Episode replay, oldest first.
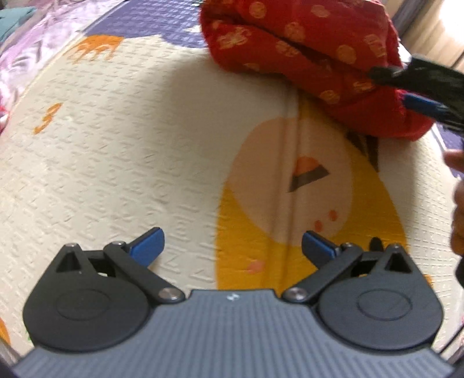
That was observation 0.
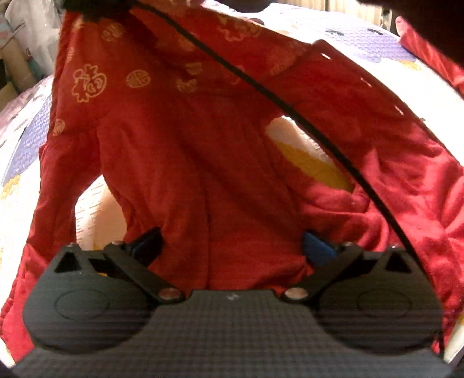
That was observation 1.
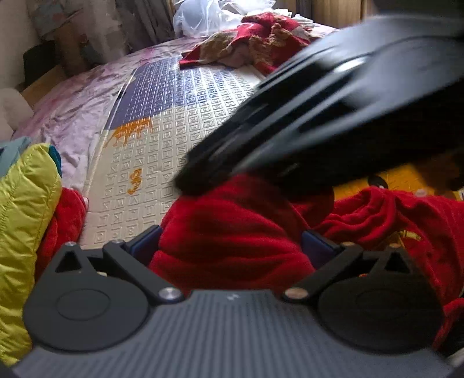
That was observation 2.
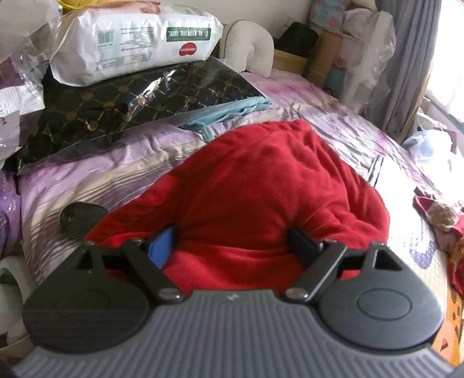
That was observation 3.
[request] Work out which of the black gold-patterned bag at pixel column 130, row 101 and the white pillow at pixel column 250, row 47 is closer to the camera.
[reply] The black gold-patterned bag is in front.
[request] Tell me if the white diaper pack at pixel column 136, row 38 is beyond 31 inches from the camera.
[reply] No.
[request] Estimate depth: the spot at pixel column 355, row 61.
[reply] Somewhere near 50.4 inches.
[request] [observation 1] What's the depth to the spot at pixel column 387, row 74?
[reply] 11.5 inches, roughly.
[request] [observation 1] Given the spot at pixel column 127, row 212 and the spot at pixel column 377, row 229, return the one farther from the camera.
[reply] It would be the spot at pixel column 127, row 212.
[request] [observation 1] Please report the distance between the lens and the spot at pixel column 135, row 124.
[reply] Estimated at 5.9 inches.
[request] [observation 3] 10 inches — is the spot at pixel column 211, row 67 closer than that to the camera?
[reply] No.
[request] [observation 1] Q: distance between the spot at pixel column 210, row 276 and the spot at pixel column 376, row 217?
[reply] Estimated: 5.1 inches.
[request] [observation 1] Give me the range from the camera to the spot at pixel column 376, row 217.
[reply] It's about 5.3 inches away.
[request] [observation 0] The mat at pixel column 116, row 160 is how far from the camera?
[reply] I'd estimate 7.0 inches.
